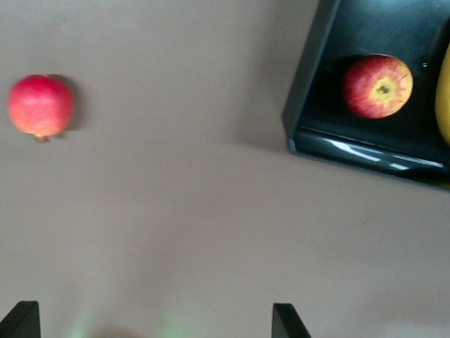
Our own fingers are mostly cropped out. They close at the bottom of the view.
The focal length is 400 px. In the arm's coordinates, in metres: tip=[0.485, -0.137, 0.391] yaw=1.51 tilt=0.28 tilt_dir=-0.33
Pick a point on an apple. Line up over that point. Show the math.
Apple: pixel (377, 82)
Spot straight below the gripper: (194, 118)
Gap right in the picture: about 0.205 m
Gap up in the picture: about 0.056 m
Picture right, in the arm's axes = (cos(yaw), sin(yaw)) = (cos(1.51), sin(1.51)) = (0.061, 0.998)
Picture up, in the arm's axes = (-sin(yaw), cos(yaw)) = (-0.998, 0.061)
Move = gap right * picture right + gap up * picture up = 0.205 * (0.061, 0.998) + 0.056 * (-0.998, 0.061) = (-0.043, 0.208) m
New position = tip + move = (0.485, -0.137) + (-0.043, 0.208) = (0.442, 0.071) m
Distance to move = sqrt((-0.043)^2 + 0.208^2) = 0.212 m
Lined up before moving (within 0.02 m)? 0.212 >= 0.02, so no
